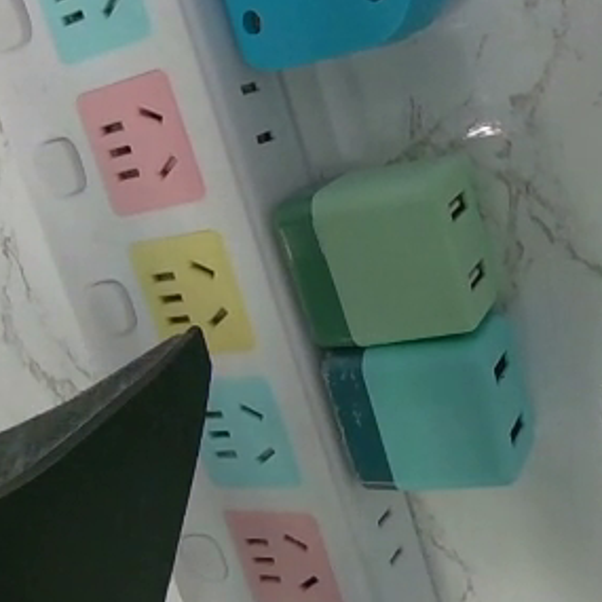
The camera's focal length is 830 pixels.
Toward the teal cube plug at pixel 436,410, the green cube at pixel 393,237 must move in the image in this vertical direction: down.
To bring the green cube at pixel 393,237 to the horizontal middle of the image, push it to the left.
